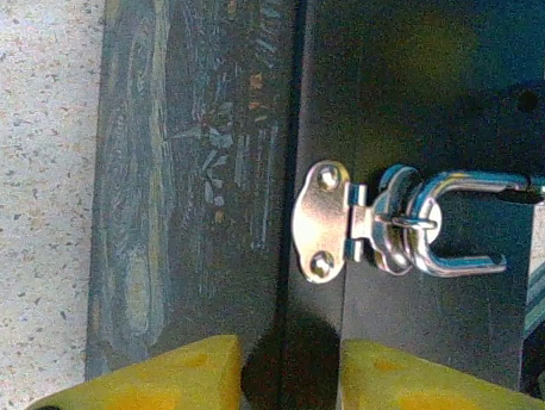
**The painted lid @ (194, 132) — depth (cm)? Just the number.**
12.0

**Estimate depth: the silver hasp @ (329, 221). (Unit: cm) Just the number.**
8.5

**How far away from the viewer does the spot at (361, 33) sit (cm)? Just the number.**
8.7

**Which is closest to the camera between the spot at (299, 131) and the spot at (22, 172)?**
spot at (299, 131)

**Is the gap between the camera and the spot at (217, 354) smaller than 10 centimeters? Write 1 for yes and 0 for no.**
1

**In terms of depth, which comes first from the camera: the spot at (524, 362) or the spot at (364, 122)?**
spot at (364, 122)

**Let me know the depth of the spot at (267, 24). (Unit: cm) Just the number.**
8.9

